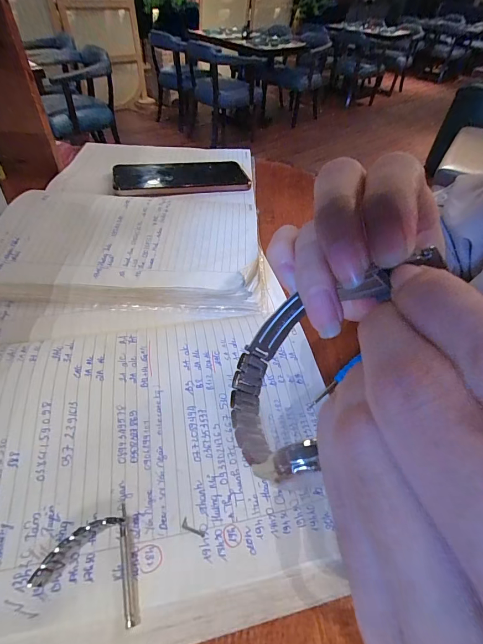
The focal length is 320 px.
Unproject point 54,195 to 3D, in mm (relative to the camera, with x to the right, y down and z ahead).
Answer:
(-201, -137, 336)

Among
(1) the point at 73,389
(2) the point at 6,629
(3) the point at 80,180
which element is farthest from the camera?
(3) the point at 80,180

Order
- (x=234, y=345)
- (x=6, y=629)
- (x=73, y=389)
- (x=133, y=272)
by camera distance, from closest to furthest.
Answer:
(x=6, y=629)
(x=73, y=389)
(x=234, y=345)
(x=133, y=272)

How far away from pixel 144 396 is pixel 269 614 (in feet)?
0.408

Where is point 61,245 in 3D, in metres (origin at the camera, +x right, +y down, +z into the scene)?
(-0.164, -0.071, 0.287)

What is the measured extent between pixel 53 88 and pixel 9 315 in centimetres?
269.9

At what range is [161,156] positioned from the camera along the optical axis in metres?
0.499

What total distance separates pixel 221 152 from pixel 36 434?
0.457m

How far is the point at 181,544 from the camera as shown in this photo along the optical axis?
0.543 feet

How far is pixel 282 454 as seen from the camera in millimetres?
197

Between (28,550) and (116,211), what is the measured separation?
281mm

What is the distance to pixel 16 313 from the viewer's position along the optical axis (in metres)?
0.245

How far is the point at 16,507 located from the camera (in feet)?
0.542

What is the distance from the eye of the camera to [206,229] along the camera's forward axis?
326mm

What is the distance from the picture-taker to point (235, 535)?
0.169 metres

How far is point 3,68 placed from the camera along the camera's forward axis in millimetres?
320

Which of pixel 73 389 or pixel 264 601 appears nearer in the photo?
pixel 264 601

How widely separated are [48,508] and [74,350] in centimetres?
9.2

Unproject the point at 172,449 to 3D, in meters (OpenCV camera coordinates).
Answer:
(-0.041, 0.074, 0.191)

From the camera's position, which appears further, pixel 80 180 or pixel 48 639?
pixel 80 180

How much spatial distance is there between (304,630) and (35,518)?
0.457 feet

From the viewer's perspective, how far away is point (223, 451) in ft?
0.639

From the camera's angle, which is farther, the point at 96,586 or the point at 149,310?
the point at 149,310
